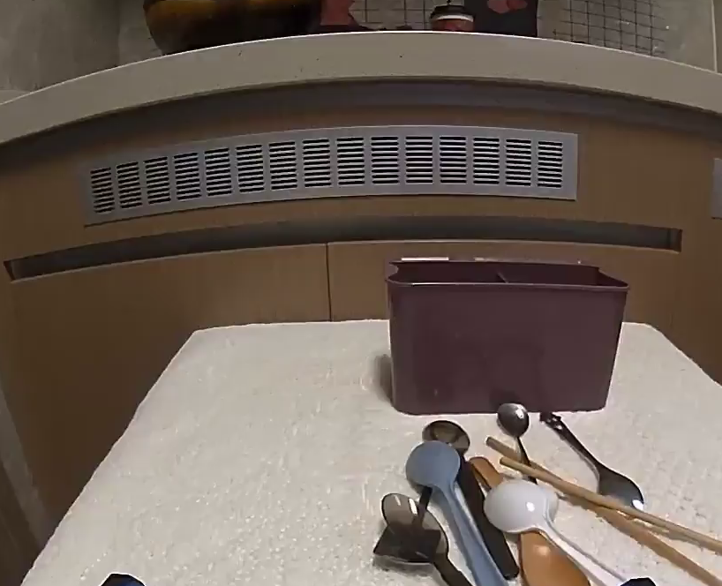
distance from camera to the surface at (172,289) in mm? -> 641 mm
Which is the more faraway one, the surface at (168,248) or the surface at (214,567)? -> the surface at (168,248)
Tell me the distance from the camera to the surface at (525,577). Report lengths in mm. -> 234 mm
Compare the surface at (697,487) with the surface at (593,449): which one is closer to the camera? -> the surface at (697,487)
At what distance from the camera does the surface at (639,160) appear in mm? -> 585 mm
